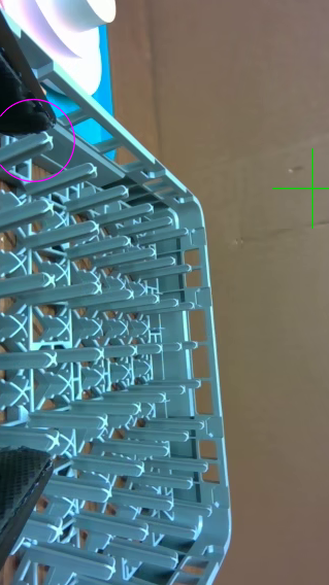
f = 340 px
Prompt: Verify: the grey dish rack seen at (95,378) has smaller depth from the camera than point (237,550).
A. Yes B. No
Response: A.

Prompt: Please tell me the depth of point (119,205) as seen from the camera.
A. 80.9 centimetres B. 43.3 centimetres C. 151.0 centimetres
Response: B.

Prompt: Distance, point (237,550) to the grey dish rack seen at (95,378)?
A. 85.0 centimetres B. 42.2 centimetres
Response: B.

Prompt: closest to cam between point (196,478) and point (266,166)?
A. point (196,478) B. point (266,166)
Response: A.

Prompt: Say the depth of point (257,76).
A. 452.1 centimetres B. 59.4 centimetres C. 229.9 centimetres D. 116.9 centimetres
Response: B.

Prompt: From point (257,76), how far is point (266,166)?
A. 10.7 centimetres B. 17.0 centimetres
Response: B.

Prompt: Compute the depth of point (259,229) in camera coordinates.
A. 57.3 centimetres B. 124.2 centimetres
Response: A.

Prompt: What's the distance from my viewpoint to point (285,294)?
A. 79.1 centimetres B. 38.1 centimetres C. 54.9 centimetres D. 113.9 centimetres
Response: C.

